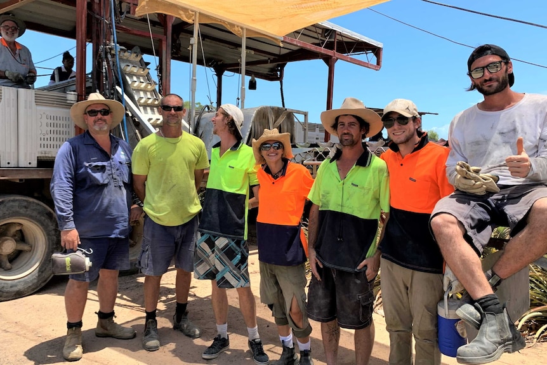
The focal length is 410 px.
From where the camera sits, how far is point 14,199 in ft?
15.0

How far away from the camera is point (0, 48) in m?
5.03

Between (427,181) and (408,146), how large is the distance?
27 cm

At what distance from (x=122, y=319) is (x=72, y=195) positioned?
1550 millimetres

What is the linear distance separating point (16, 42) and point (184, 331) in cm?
426

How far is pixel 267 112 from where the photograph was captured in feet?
22.4

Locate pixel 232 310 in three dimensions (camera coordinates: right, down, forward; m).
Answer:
(-0.46, 1.43, 4.60)

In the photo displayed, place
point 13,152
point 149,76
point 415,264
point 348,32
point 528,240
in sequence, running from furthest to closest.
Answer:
point 348,32
point 149,76
point 13,152
point 415,264
point 528,240

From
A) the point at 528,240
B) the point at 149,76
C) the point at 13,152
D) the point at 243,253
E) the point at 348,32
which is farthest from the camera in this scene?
the point at 348,32

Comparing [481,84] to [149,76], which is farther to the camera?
[149,76]

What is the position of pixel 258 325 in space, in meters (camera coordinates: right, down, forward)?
(-0.15, 1.46, 4.17)

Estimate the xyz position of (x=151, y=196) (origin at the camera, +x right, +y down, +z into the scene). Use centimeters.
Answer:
(-107, 12, 362)

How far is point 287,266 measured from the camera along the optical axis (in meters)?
3.04

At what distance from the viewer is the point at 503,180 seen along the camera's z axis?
2.19 m

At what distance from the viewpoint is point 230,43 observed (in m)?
10.8

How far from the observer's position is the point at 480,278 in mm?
2043

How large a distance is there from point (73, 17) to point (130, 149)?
564 cm

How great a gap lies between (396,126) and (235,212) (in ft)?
4.80

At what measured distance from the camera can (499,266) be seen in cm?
213

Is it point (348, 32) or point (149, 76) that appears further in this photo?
point (348, 32)

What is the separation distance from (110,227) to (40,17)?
652cm

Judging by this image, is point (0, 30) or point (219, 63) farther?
point (219, 63)

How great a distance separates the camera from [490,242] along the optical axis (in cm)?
237
